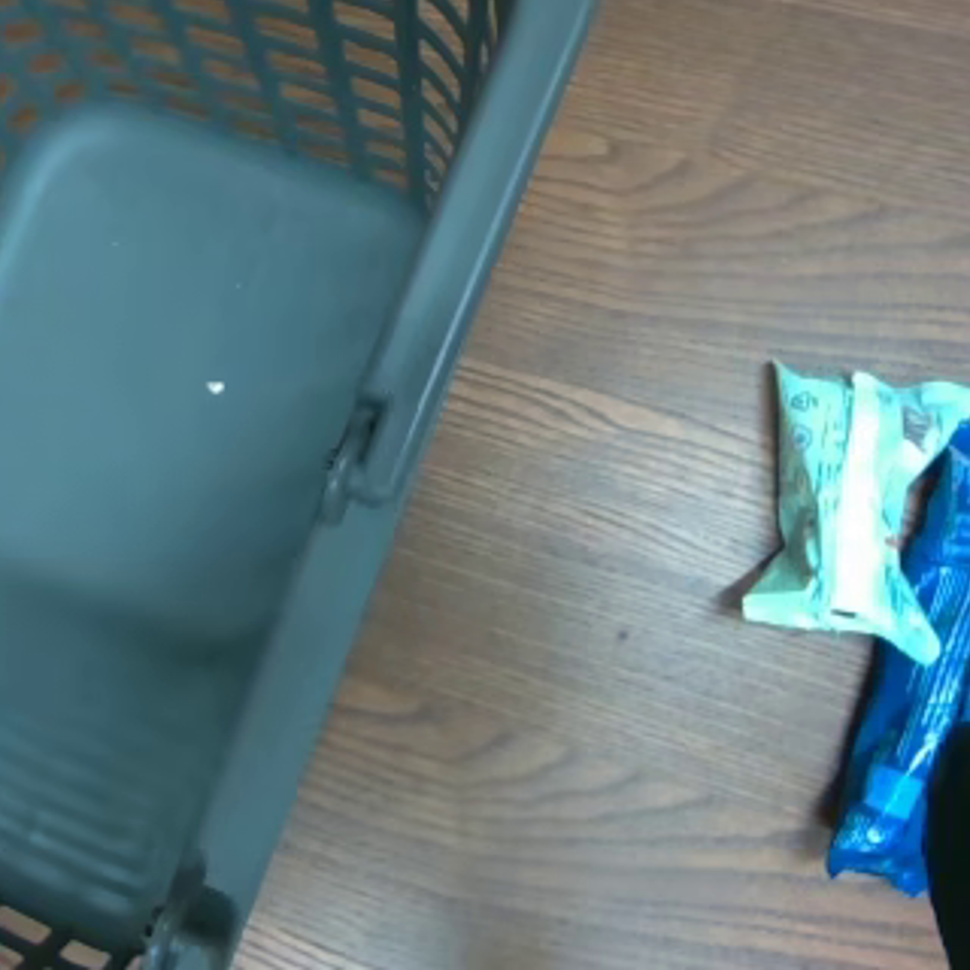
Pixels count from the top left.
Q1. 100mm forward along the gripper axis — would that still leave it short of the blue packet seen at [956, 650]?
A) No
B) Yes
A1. B) Yes

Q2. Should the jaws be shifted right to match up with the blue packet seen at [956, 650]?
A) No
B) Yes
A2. B) Yes

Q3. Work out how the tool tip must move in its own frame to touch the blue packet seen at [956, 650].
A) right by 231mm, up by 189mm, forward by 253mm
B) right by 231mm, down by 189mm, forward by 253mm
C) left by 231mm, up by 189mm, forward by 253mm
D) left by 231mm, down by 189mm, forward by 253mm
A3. B) right by 231mm, down by 189mm, forward by 253mm

